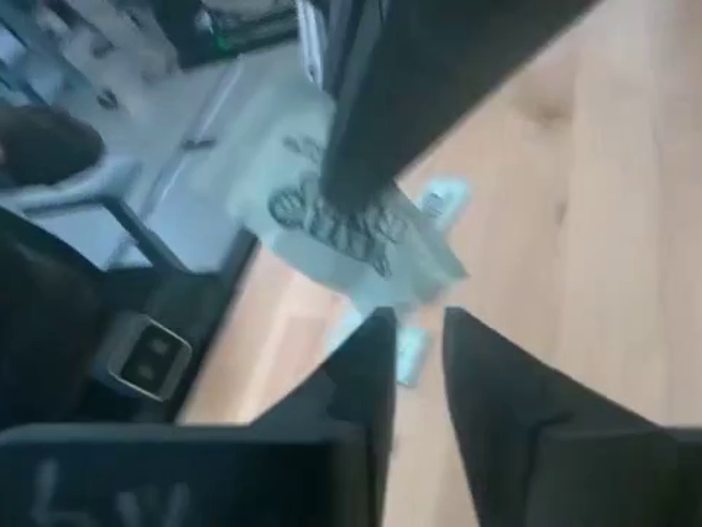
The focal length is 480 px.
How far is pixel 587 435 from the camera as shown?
0.054 metres

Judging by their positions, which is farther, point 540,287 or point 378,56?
point 540,287

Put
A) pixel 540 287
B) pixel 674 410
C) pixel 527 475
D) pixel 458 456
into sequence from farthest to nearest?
pixel 540 287, pixel 458 456, pixel 674 410, pixel 527 475

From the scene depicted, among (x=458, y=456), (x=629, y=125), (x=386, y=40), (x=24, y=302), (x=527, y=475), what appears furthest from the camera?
(x=24, y=302)

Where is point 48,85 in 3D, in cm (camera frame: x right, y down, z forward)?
(-241.4, -142.3, 386.0)

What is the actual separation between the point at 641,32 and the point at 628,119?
0.092 metres

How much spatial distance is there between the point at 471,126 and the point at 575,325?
0.612 feet

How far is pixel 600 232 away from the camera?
265 mm

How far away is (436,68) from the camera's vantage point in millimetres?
91

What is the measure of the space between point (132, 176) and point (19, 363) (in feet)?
1.069

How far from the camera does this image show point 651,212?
0.257 meters

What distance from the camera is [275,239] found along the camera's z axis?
108 millimetres

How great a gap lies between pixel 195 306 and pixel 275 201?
11.19 inches

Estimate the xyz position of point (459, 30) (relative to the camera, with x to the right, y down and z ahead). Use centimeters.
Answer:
(2.0, -4.4, 8.7)

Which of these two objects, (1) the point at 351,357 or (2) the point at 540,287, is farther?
(2) the point at 540,287

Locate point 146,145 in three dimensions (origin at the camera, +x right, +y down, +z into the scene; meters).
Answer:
(-1.203, -0.696, 2.844)

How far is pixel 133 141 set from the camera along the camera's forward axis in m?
2.965

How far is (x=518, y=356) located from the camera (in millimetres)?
80

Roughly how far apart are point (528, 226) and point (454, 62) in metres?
0.218

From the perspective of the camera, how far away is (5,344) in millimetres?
652

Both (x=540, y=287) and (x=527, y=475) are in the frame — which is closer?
(x=527, y=475)

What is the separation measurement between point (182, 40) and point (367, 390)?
0.715 meters

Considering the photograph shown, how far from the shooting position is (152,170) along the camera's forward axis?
2606 millimetres
